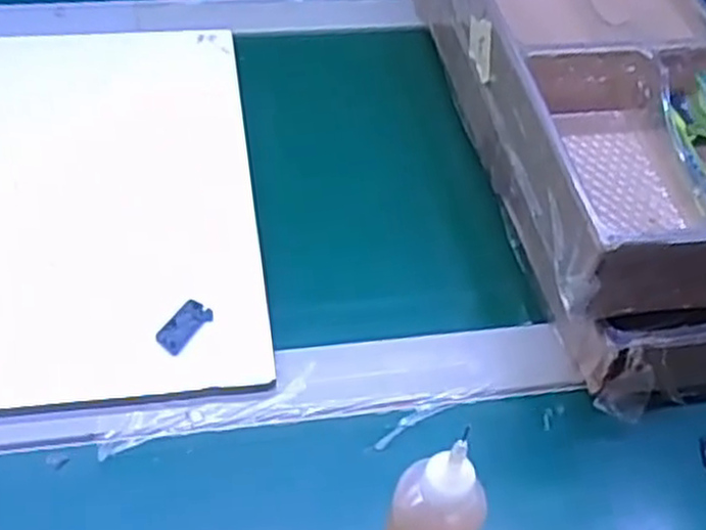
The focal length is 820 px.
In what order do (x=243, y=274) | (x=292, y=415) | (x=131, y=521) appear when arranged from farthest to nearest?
1. (x=243, y=274)
2. (x=292, y=415)
3. (x=131, y=521)

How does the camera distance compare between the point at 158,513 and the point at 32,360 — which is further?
the point at 32,360

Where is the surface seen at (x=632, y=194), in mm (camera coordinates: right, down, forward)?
(160, -40, 472)

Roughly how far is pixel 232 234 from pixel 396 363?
0.411 ft

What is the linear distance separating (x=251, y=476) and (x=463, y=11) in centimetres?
33.0

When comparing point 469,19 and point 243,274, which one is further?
point 469,19

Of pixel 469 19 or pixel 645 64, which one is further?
pixel 469 19

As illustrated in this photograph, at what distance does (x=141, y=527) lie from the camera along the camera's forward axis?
0.379 m

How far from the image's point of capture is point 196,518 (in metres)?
0.384

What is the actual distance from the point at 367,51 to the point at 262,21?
0.284 ft

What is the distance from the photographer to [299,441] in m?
0.416

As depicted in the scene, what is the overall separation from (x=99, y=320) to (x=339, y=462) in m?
0.151

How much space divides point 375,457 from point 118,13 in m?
0.409

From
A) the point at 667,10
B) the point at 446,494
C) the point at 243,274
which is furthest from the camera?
the point at 667,10

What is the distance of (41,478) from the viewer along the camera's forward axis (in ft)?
1.277

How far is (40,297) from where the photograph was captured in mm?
447

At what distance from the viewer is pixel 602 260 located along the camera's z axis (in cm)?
38.9

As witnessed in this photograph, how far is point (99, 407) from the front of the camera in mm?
418

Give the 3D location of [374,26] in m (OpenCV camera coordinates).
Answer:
(0.017, -0.191, 0.655)

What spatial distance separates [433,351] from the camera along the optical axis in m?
0.459

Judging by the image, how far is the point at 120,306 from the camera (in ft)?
1.466

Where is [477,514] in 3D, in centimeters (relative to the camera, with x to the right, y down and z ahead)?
(5.1, 10.2, 33.6)

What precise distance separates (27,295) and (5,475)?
10.3 centimetres
